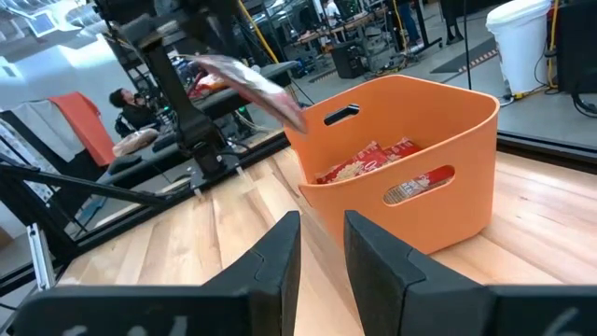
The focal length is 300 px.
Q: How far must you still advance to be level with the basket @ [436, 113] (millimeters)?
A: The forward distance from the fingertips along the approach axis to the basket @ [436, 113] is 254 mm.
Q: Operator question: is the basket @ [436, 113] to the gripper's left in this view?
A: No
